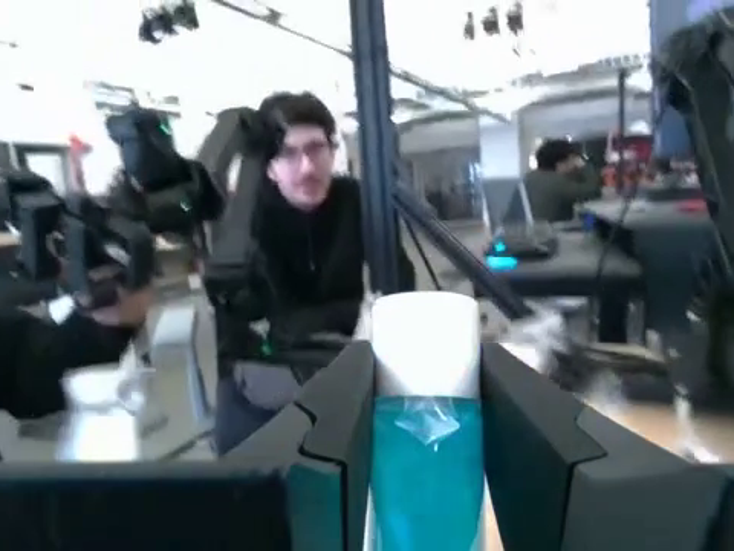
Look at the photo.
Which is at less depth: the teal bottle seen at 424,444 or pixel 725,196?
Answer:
the teal bottle seen at 424,444
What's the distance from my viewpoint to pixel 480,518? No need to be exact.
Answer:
0.1 m
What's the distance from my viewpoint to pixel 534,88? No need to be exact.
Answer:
4.3 m
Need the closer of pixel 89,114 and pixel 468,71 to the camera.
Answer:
pixel 89,114
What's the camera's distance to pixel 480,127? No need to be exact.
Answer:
4.4 m
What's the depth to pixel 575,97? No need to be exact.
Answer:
4.3 m
